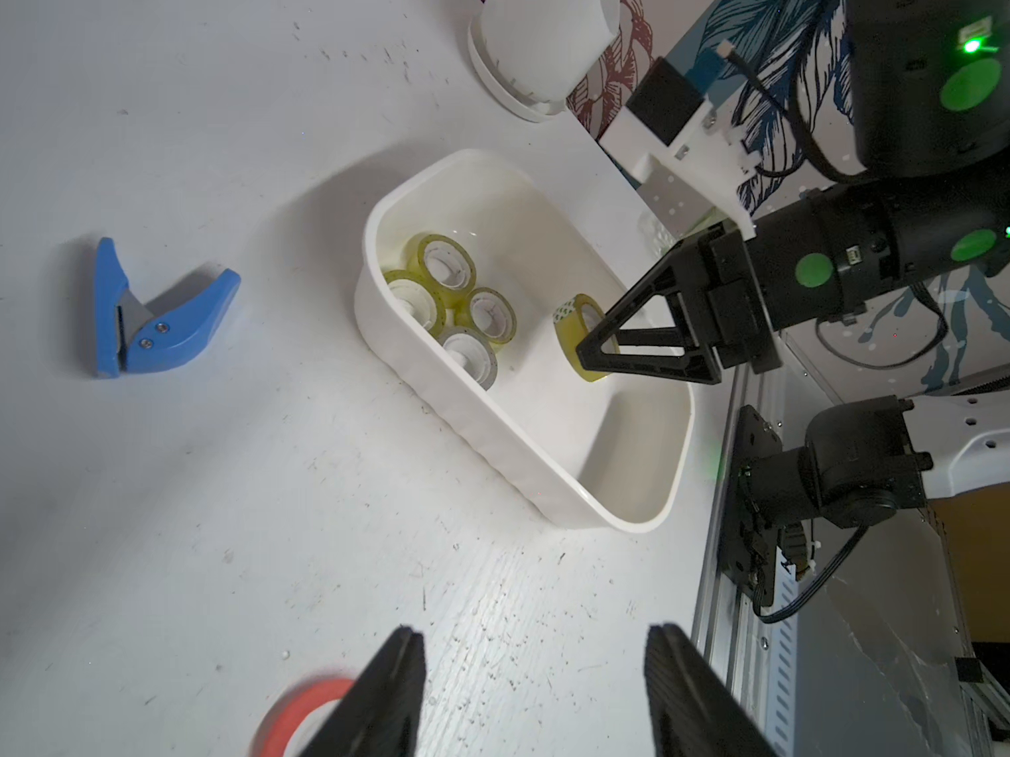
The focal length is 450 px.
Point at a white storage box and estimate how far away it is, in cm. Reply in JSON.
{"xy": [588, 445], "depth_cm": 35.8}
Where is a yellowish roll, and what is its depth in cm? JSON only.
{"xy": [438, 258], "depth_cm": 31.6}
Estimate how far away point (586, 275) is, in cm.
34.8
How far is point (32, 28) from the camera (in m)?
0.23
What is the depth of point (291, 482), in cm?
22.7
